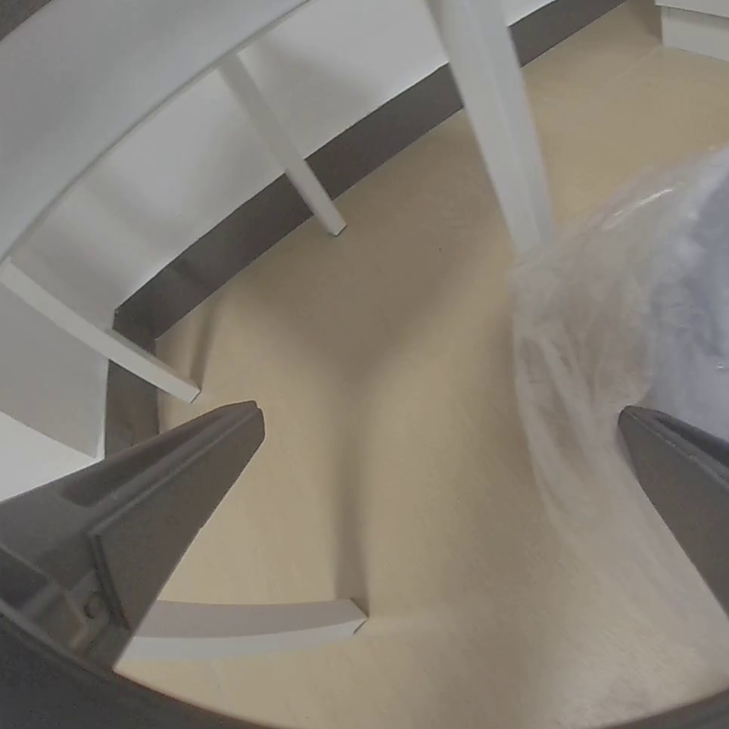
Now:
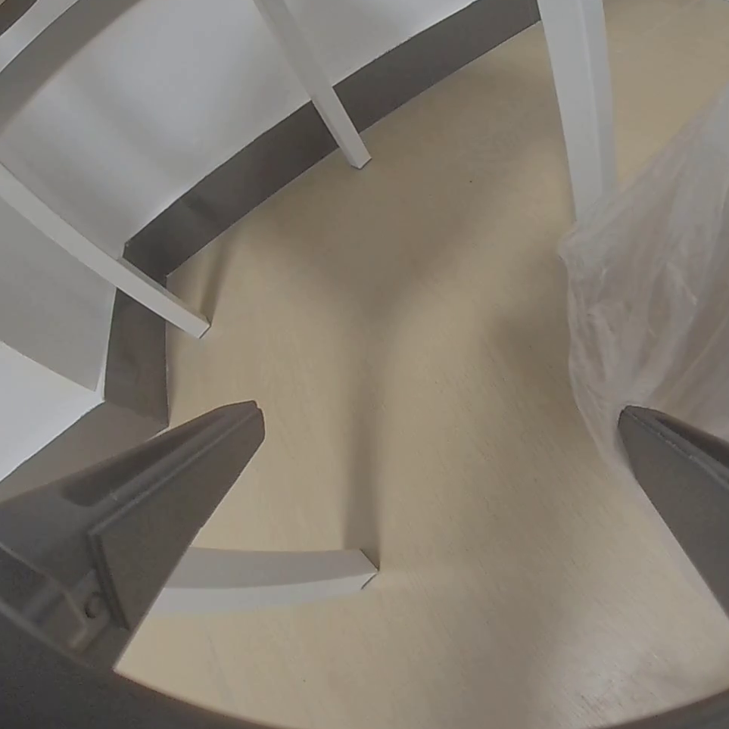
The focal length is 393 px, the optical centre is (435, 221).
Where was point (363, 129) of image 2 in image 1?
[337, 196]
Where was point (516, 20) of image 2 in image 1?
hidden
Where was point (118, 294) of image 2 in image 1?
[110, 365]
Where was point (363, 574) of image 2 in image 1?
[354, 620]
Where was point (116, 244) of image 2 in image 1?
[106, 314]
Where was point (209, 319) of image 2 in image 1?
[198, 385]
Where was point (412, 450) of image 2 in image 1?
[393, 507]
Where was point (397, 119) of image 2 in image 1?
[370, 185]
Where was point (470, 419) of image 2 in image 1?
[443, 478]
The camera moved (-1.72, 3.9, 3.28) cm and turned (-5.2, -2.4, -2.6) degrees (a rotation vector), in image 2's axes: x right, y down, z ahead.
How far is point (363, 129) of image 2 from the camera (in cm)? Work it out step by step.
Match in image 1: (337, 196)
Lens distortion: small
With the camera's turn undone = (337, 196) rotated by (5.2, 2.4, 2.6) degrees = (355, 156)
Disparity in y = 156 − 129 = 27 px
Pixels from centre = 156 − 221 = -65 px
Depth = (focal length × move down − pixels from centre × move ahead) ÷ disparity = (393 × 3.9 − (-65) × 3.28) ÷ 27 = (1532.7 − (-213.2)) ÷ 27 = 1745.9 ÷ 27 = 64.7 cm
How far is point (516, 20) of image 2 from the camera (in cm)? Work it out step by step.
Match in image 1: hidden, so can't triangulate
Depth by eye ≈ 67.2 cm
